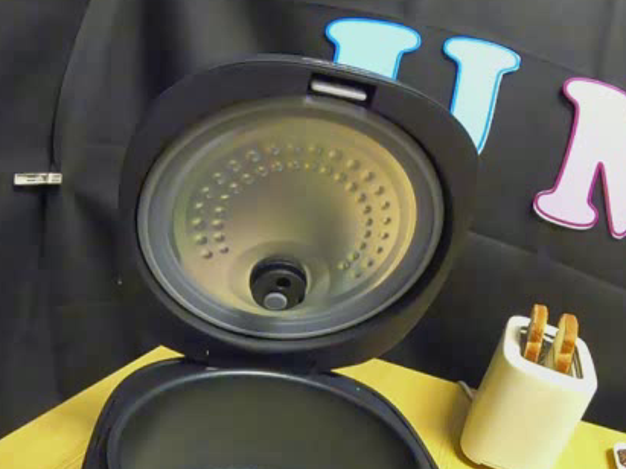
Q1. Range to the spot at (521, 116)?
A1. 74.8 centimeters.

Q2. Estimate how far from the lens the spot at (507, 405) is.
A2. 48.2 centimeters.

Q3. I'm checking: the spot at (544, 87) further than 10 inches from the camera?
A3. Yes.

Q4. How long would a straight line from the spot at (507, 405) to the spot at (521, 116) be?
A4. 53.6 centimeters.

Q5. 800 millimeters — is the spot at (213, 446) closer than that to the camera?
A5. Yes.

